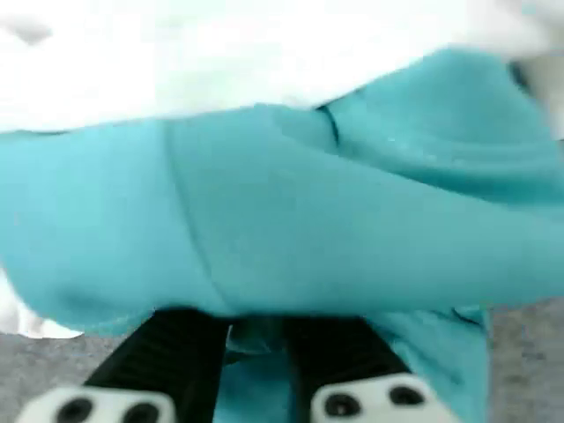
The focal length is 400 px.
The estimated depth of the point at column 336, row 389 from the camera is 3 in.
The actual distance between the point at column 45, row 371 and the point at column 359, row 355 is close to 5 in.
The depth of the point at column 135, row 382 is 3 in.
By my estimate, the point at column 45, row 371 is 6 in from the camera.
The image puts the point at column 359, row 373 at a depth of 3 in.
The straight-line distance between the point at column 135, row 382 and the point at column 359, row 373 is 2 in.
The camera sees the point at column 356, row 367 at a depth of 3 in.
